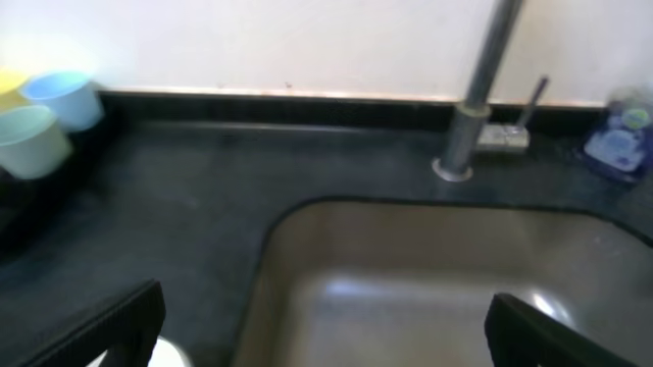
Of the white cup located at (167, 353) and the tap located at (480, 92), the fingertips are closer to the white cup.
